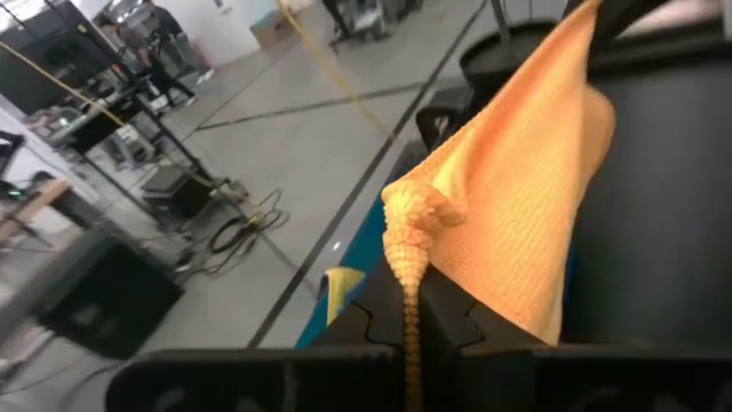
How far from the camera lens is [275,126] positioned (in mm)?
3623

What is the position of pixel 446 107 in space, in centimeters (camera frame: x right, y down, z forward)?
(11.6, -15.3, 55.1)

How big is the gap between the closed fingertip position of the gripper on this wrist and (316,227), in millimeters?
2040

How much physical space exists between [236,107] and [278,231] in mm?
3050

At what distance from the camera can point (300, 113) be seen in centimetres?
360.5

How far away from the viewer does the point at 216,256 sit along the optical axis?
2368 millimetres

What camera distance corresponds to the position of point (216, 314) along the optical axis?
6.420ft

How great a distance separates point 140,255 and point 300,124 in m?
1.807

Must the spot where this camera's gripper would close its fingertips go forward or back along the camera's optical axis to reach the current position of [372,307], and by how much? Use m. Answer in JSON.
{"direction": "back", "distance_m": 0.037}

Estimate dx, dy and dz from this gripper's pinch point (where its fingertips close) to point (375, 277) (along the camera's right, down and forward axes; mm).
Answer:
(-9, -3, -21)

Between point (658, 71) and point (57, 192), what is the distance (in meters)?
2.351

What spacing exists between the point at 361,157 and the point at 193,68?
164.58 inches

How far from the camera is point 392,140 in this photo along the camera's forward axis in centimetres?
248.3

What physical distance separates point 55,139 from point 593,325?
3024 millimetres

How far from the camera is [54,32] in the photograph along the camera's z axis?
2602mm

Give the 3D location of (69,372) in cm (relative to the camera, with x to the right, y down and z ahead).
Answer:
(-170.4, 92.6, 208.1)

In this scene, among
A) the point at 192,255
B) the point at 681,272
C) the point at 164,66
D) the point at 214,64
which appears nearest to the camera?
the point at 681,272

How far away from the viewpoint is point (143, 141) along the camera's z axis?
10.004ft

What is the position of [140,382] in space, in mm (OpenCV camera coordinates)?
(-23, 17, 36)

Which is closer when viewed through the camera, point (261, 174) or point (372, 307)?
point (372, 307)

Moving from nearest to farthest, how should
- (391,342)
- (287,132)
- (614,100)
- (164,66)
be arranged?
(391,342)
(614,100)
(287,132)
(164,66)

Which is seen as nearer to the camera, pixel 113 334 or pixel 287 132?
pixel 113 334

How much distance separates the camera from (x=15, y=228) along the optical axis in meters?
1.672

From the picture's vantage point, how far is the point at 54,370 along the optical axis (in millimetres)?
2145

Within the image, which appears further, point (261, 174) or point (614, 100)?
point (261, 174)

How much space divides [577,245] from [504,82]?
0.690 feet

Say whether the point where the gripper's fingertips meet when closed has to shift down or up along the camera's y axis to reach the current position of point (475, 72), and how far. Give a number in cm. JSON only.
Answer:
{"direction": "up", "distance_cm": 18.6}
